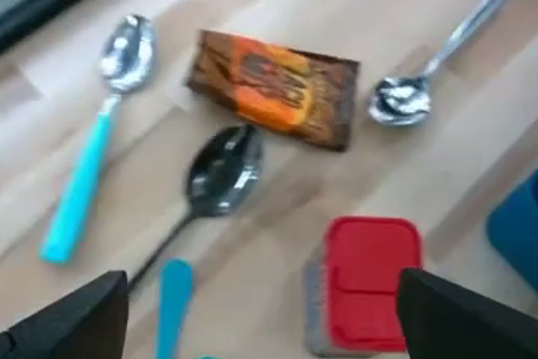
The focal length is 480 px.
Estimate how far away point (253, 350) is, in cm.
29.7
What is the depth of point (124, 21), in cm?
35.6
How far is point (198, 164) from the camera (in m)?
0.322
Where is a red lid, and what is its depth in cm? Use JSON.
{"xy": [371, 244], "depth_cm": 23.7}
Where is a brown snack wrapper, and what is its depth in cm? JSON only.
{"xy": [285, 87], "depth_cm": 34.5}
